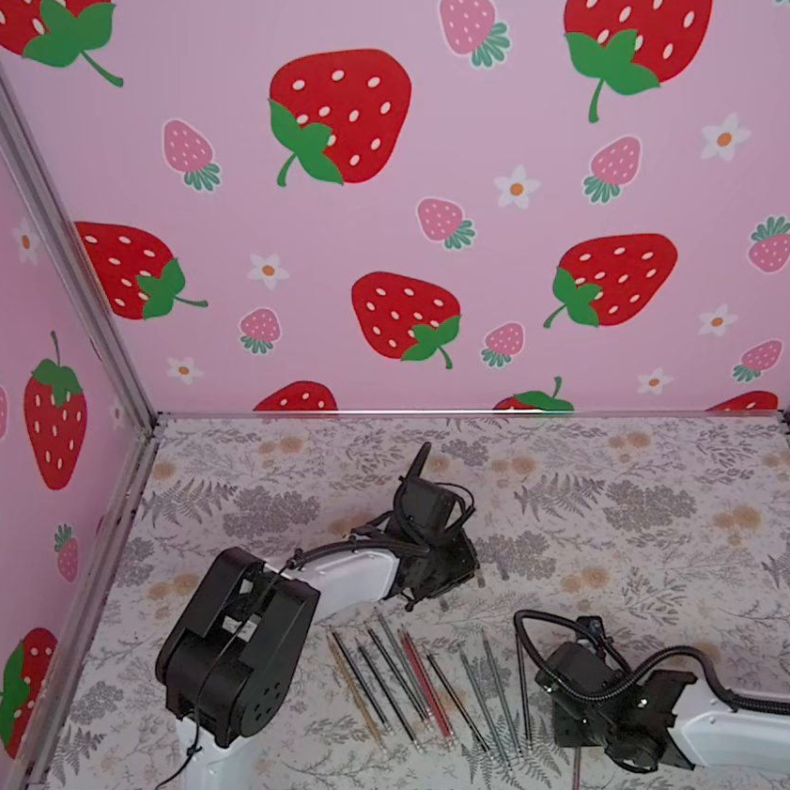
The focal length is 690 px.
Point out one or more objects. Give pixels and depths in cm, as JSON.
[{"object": "dark blue striped pencil", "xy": [359, 645], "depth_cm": 96.2}, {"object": "blue pencil with clear cap", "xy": [418, 694], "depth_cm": 91.2}, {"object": "red striped pencil", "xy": [443, 718], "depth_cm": 88.8}, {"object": "yellow pencil", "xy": [339, 656], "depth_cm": 94.7}]
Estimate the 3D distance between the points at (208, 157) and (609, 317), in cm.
64.2
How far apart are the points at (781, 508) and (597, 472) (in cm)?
29.7
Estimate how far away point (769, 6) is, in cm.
78.5
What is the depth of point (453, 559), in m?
0.896
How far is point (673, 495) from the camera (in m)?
1.133
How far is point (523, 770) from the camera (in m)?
0.851
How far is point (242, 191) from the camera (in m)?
0.958
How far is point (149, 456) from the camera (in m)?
1.207
